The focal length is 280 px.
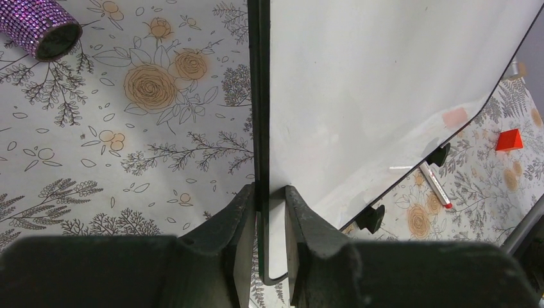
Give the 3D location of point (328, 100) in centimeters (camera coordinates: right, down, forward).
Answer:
(2.7, -2.7, 13.3)

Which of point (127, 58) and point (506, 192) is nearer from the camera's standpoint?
point (127, 58)

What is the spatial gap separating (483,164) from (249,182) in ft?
1.319

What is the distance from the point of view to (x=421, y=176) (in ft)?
1.160

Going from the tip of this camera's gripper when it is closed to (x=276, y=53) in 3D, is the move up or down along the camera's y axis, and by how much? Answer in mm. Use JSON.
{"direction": "up", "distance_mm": 55}

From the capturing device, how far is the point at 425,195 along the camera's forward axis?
0.350 metres

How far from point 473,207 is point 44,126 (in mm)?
500

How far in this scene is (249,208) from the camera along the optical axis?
0.360ft

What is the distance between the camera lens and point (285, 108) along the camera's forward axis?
11.4 centimetres

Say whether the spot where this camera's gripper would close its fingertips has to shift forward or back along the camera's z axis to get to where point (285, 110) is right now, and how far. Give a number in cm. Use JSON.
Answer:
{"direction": "back", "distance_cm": 3.5}

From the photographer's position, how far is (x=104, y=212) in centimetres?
18.8

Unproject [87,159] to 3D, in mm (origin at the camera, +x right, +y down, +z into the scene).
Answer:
(-129, 2, 190)

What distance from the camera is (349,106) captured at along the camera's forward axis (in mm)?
150

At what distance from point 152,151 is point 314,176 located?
0.418 ft

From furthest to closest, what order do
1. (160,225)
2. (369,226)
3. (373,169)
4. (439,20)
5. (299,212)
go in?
(369,226) → (373,169) → (160,225) → (439,20) → (299,212)

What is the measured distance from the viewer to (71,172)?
184 mm

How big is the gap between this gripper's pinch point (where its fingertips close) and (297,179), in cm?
1.7

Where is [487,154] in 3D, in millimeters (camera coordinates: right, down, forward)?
(349, -4, 444)

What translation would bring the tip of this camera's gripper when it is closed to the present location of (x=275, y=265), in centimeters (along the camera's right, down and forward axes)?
(0.4, 5.6, 4.0)

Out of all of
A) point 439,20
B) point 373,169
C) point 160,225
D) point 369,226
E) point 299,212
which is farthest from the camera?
point 369,226

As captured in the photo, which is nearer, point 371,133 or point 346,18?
point 346,18

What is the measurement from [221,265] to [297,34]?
82 mm

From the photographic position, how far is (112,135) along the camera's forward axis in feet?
0.657

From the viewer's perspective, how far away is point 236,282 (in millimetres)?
67

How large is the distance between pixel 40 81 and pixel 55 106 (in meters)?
0.020

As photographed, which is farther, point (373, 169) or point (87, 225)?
point (373, 169)

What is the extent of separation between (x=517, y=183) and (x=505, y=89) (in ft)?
0.618
